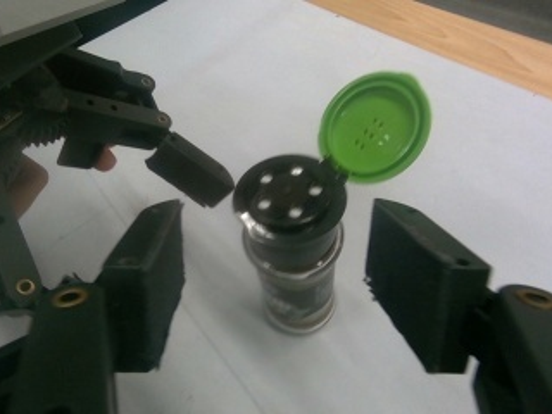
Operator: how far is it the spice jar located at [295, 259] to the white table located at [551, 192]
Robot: Just about 20.2 centimetres.
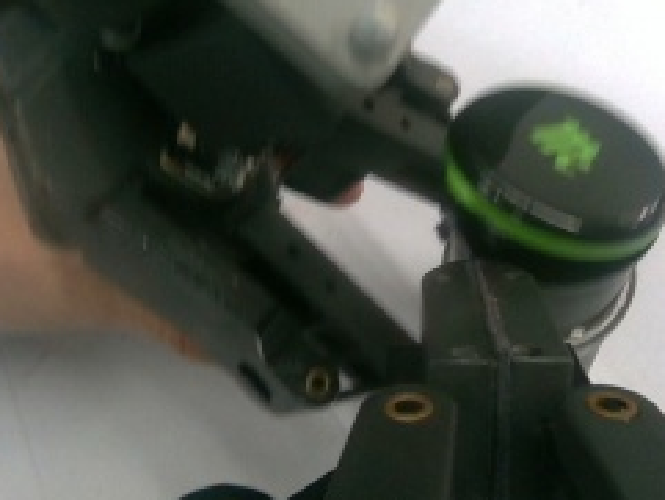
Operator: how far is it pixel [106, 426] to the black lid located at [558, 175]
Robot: Just about 17.8 centimetres.
